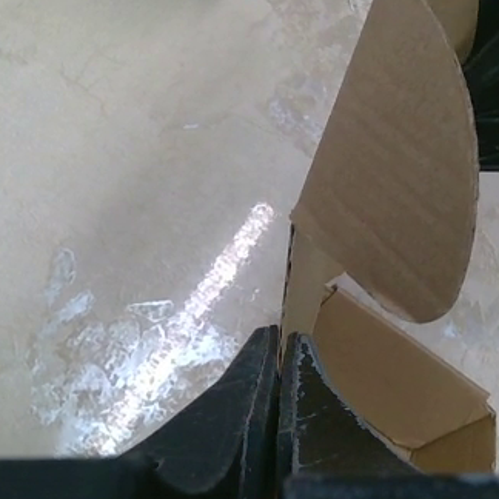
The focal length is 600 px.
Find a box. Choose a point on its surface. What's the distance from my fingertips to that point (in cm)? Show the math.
Where the fingertips would meet: at (283, 343), depth ≈ 14.8 cm
Box: at (387, 208), depth ≈ 12.5 cm
Ahead = object depth − fingertip depth = 12.5 − 14.8 = -2.3 cm
Right of the fingertips ≈ 2.3 cm
Down from the fingertips ≈ -3.2 cm
Straight-line distance = √(ahead² + right² + down²) = √((-2.3)² + 2.3² + (-3.2)²) = 4.6 cm
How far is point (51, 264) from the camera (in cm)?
32.2
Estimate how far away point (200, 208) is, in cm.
35.4
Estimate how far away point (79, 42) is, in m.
0.374
